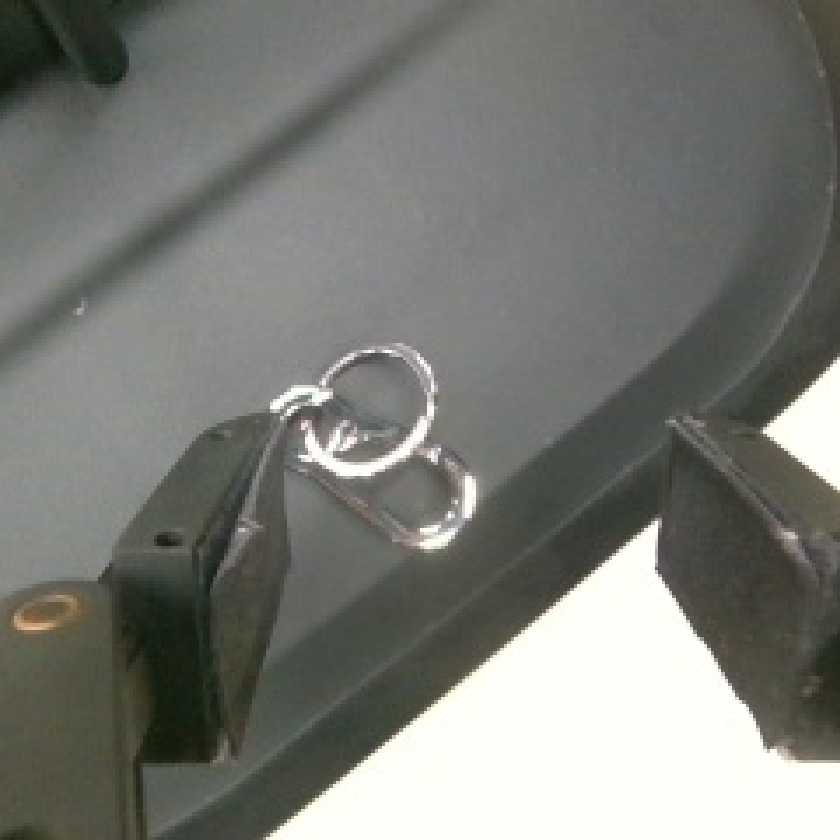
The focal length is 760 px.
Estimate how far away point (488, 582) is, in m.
0.169
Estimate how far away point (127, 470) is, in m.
0.159
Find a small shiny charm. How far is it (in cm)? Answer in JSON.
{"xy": [355, 432], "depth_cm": 16.6}
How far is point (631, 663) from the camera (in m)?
0.175
